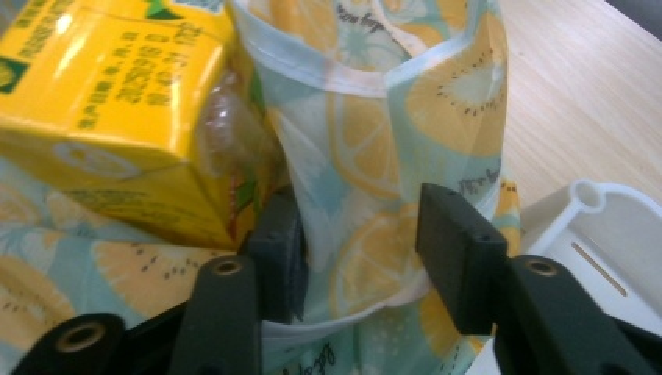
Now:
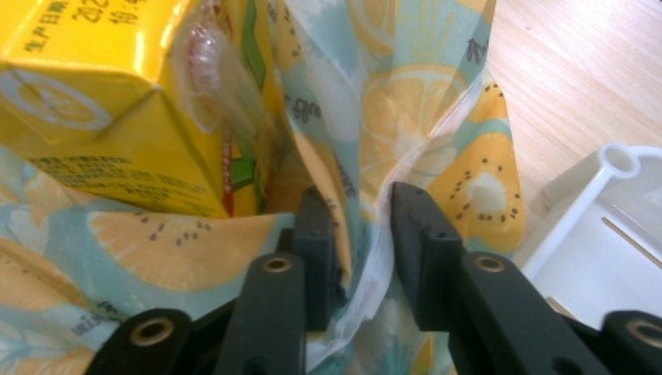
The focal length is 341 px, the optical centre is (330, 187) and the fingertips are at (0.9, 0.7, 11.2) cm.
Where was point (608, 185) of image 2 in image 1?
[577, 216]
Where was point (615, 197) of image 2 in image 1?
[586, 225]
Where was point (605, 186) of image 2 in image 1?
[574, 217]
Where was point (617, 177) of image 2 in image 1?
[584, 211]
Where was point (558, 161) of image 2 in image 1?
[537, 187]
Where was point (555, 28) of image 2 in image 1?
[546, 55]
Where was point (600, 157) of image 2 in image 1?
[570, 191]
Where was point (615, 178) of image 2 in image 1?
[583, 212]
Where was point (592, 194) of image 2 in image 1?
[563, 223]
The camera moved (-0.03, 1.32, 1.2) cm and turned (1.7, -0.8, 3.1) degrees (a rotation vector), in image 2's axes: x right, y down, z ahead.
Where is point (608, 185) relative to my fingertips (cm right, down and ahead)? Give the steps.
In image 1: (577, 216)
Lens distortion: small
Without the rotation = (577, 216) rotated by (-1.7, 0.8, -3.1) degrees = (586, 213)
Parallax in y = 213 - 185 = 28 px
Pixels from centre = 213 - 187 = 26 px
Depth = (focal length · move down - pixels from centre · move ahead) / parallax = (341 · 1.32 - 26 · 1.2) / 28 = (450.12 - 31.2) / 28 = 418.92 / 28 = 15.0 cm
Right of the camera ≈ 12.4 cm
Down from the camera ≈ -0.1 cm
From the fingertips = (right, down, depth) - fingertips = (12.4, -0.1, 15.0) - (0.9, 0.7, 11.2) = (11.5, -0.8, 3.8) cm
Is that point where the fingertips would close? no
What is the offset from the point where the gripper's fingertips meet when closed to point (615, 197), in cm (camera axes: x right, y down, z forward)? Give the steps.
In image 1: (586, 225)
Lens distortion: small
Without the rotation = (586, 225) rotated by (-1.7, 0.8, -3.1) degrees = (596, 221)
Parallax in y = 221 - 197 = 24 px
Pixels from centre = 221 - 187 = 34 px
Depth = (focal length · move down - pixels from centre · move ahead) / parallax = (341 · 1.32 - 34 · 1.2) / 24 = (450.12 - 40.8) / 24 = 409.32 / 24 = 17.1 cm
Right of the camera ≈ 14.5 cm
Down from the camera ≈ 0.5 cm
From the fingertips = (right, down, depth) - fingertips = (14.5, 0.5, 17.1) - (0.9, 0.7, 11.2) = (13.6, -0.2, 5.9) cm
Is that point where the fingertips would close? no
